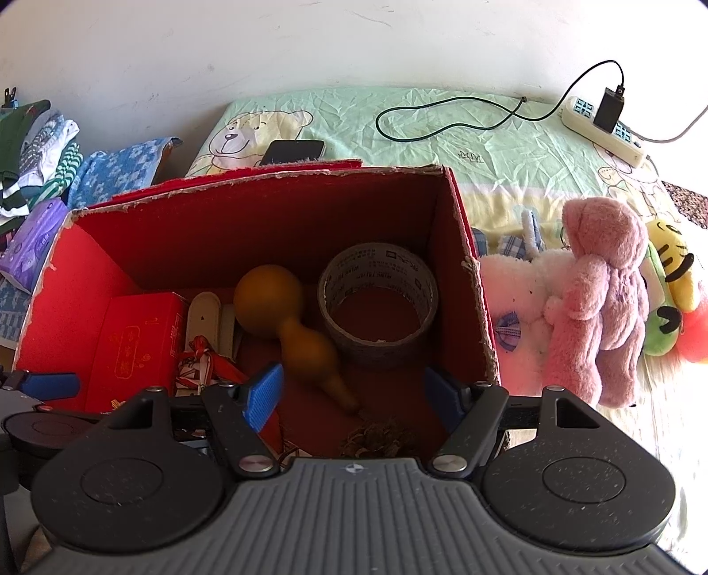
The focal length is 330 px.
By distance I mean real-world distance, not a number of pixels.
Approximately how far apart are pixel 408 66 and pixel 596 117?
0.30 m

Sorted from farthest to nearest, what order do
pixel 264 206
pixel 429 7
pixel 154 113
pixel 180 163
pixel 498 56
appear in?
pixel 180 163
pixel 154 113
pixel 498 56
pixel 429 7
pixel 264 206

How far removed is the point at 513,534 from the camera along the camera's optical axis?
36 mm

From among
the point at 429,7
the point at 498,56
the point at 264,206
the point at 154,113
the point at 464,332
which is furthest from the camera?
the point at 154,113

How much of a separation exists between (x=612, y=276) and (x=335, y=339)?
179 millimetres

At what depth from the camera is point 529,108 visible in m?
0.42

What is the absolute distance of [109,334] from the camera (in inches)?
8.11

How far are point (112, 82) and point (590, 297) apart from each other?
72.6 centimetres

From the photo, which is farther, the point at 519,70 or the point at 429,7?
the point at 519,70

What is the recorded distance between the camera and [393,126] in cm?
38.9

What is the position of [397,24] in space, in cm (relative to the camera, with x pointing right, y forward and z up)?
(5.8, 35.7, 37.3)

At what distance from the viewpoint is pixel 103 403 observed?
0.584ft

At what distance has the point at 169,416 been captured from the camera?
68 mm

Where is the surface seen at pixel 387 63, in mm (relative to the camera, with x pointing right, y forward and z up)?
(47, 418, 338)

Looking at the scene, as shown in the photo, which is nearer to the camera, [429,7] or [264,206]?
[264,206]

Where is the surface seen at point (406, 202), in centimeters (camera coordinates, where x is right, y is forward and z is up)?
(2.9, 18.9, 4.9)

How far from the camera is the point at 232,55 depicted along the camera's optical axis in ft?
1.29

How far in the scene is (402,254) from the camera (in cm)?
22.0

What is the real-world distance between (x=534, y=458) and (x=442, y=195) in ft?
0.49

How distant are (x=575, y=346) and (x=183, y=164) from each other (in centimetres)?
69.6

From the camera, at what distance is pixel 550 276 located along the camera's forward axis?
20.3cm

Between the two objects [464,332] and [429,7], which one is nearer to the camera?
[464,332]

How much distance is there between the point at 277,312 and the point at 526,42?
51.7cm
